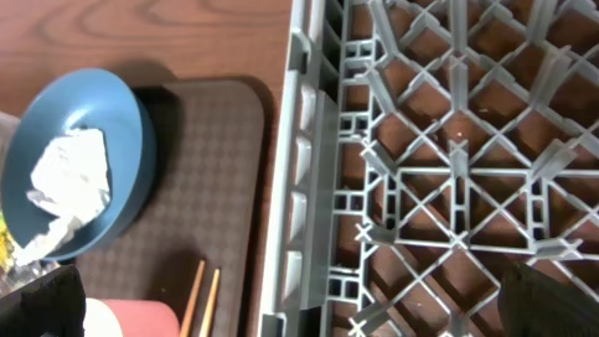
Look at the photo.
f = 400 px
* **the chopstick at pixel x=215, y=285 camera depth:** 36.4cm.
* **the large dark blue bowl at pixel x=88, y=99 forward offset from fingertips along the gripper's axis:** 37.3cm.
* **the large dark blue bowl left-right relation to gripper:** Left.
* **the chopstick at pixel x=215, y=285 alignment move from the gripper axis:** Left by 7.4cm, down by 19.1cm.
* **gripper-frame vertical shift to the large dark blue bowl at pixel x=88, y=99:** Down by 6.7cm.
